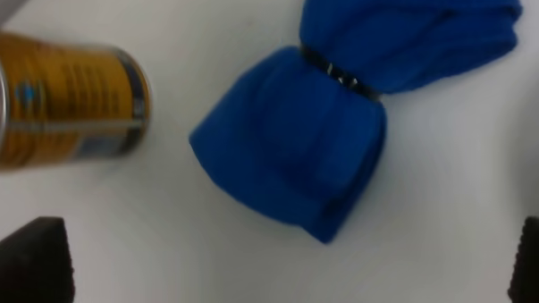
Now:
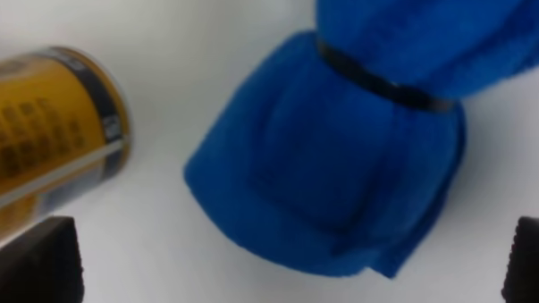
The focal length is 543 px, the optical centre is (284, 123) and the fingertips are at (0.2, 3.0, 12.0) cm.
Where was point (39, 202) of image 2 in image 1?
[78, 145]
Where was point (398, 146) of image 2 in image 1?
[339, 114]
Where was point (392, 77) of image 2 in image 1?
[340, 63]
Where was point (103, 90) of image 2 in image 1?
[138, 81]
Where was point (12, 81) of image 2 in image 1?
[82, 51]
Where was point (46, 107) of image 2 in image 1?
[100, 75]
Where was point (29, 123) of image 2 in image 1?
[88, 81]
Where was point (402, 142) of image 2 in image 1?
[342, 113]
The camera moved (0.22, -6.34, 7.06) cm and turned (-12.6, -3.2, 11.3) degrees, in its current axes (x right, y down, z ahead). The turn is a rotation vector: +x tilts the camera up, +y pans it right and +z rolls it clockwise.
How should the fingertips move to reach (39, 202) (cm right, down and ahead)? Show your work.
Same point in image 1: (78, 145)
Lens distortion: small
Without the rotation = (78, 145) rotated by (12.6, 3.2, -11.3) degrees = (107, 63)
Disparity in y = 63 - 202 = -139 px
Pixels from centre = 63 - 123 = -60 px
Depth = (focal length * move down - pixels from centre * move ahead) / disparity = (543 * (-6.34) - (-60) * 7.06) / (-139) = (-3442.62 - (-423.6)) / (-139) = -3019.02 / (-139) = 21.7 cm
Right of the camera = (x - centre x) * depth / focal length = (39 - 284) * 21.7 / 543 = -9.8 cm
Down from the camera = (y - centre y) * depth / focal length = (202 - 123) * 21.7 / 543 = 3.2 cm
Offset = (right, down, depth) - fingertips = (-9.8, 3.2, 21.7) - (0.2, 3.0, 12.0) = (-10.0, 0.2, 9.7) cm
If I closed now, would that point be between the fingertips? no
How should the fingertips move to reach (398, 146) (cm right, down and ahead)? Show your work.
Same point in image 1: (339, 114)
Lens distortion: small
Without the rotation = (339, 114) rotated by (12.6, 3.2, -11.3) degrees = (357, -22)
Disparity in y = -22 - 146 = -168 px
Pixels from centre = -22 - 123 = -145 px
Depth = (focal length * move down - pixels from centre * move ahead) / disparity = (543 * (-6.34) - (-145) * 7.06) / (-168) = (-3442.62 - (-1023.7)) / (-168) = -2418.92 / (-168) = 14.4 cm
Right of the camera = (x - centre x) * depth / focal length = (398 - 284) * 14.4 / 543 = 3.0 cm
Down from the camera = (y - centre y) * depth / focal length = (146 - 123) * 14.4 / 543 = 0.6 cm
Offset = (right, down, depth) - fingertips = (3.0, 0.6, 14.4) - (0.2, 3.0, 12.0) = (2.8, -2.4, 2.4) cm
If I closed now, would that point be between the fingertips? no
